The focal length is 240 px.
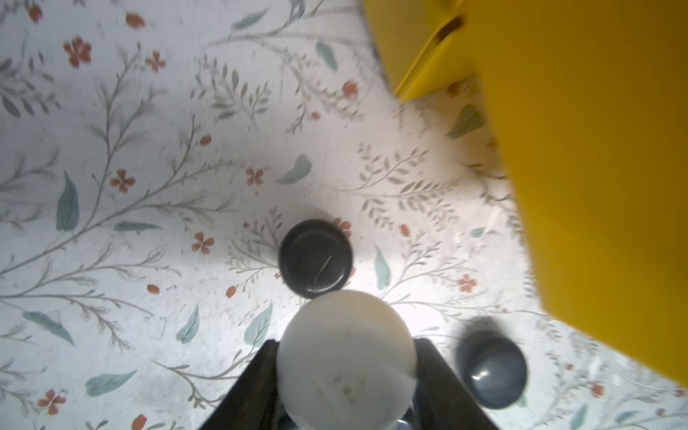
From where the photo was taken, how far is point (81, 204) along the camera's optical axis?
0.15m

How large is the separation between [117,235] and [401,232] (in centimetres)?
19.0

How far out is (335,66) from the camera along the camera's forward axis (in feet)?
0.55

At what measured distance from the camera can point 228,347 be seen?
0.17 meters

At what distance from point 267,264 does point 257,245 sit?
0.01 metres

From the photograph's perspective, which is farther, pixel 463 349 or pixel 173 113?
pixel 463 349

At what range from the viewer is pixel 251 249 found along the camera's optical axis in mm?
165

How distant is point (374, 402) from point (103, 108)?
21.5 cm

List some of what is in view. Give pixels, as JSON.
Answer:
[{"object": "white case", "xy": [344, 369]}]

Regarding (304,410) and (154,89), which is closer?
(304,410)

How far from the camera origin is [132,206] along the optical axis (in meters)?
0.16

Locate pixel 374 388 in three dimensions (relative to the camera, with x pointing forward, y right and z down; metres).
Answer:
(0.070, 0.009, 0.047)

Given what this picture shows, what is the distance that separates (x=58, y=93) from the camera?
5.93 inches

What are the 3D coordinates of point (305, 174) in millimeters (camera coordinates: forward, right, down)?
(168, -26, -26)

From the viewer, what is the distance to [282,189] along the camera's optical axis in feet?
0.55

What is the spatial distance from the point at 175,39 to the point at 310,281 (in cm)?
17.1

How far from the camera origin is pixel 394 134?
0.17 metres
